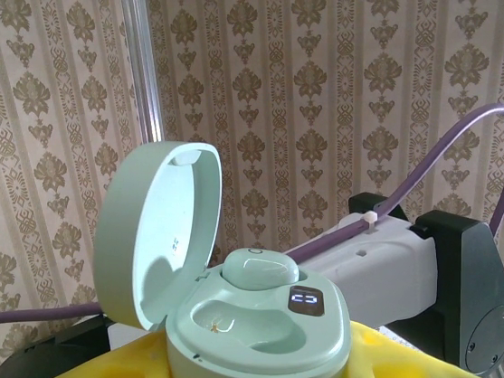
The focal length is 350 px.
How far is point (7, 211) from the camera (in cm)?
57.6
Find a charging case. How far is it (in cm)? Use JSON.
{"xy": [258, 356], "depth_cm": 6.1}
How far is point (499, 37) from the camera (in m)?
0.595
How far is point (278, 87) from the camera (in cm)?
75.0
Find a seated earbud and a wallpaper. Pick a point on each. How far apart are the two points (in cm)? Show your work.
Seated earbud: pixel (250, 269), depth ≈ 9.4 cm
Wallpaper: pixel (49, 124), depth ≈ 63.8 cm
Offset across the image ≈ 41.6 cm
Depth offset = 63.8 − 9.4 = 54.4 cm
Total distance = √(offset across the image² + depth offset²) = √(41.6² + 54.4²) = 68.5 cm
